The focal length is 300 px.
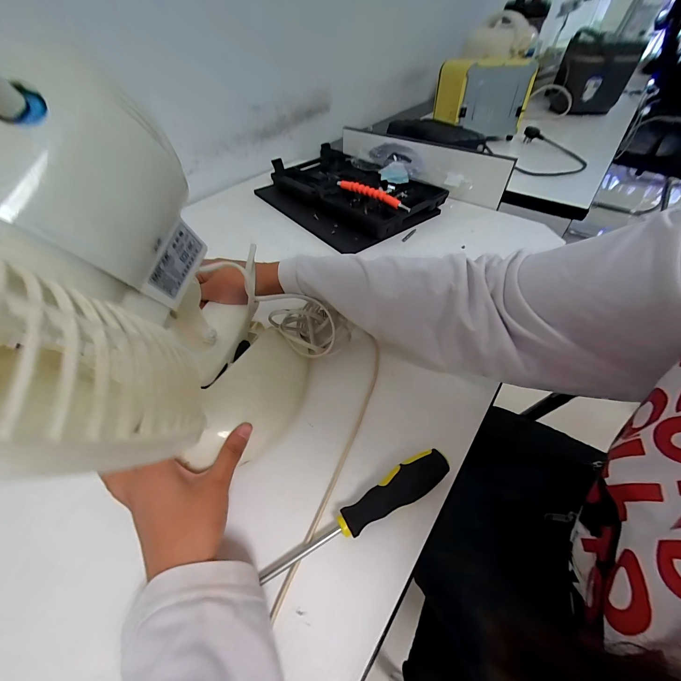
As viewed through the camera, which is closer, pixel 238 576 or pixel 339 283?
pixel 238 576

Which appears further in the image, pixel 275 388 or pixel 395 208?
pixel 395 208

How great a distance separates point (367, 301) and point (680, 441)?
0.235 meters

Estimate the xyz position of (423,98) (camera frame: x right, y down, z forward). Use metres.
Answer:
(0.338, -0.984, 1.224)

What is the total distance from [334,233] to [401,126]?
400mm

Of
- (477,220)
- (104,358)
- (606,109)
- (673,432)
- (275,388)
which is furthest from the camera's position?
(606,109)

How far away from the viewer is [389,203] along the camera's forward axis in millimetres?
554

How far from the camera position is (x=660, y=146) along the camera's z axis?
4.946 feet

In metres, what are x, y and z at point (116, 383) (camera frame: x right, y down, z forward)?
(-0.069, 0.013, 0.093)

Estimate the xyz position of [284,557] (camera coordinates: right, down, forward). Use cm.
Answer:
(-4.4, 17.2, 23.8)

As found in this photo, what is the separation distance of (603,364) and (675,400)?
64 millimetres

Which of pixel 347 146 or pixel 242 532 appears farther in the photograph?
pixel 347 146

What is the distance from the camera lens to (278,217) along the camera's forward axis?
0.622m

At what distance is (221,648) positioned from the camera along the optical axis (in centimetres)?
17.0

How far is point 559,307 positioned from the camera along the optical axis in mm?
231

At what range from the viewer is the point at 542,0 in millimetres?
1043

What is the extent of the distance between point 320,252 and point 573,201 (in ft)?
4.542

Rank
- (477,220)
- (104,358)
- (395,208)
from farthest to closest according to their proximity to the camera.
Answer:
(477,220) → (395,208) → (104,358)

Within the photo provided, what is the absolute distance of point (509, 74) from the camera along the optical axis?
748mm

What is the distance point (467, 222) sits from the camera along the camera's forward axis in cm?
62.8

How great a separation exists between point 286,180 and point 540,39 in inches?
48.88

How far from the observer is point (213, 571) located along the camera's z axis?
189 mm

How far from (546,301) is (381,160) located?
549 millimetres
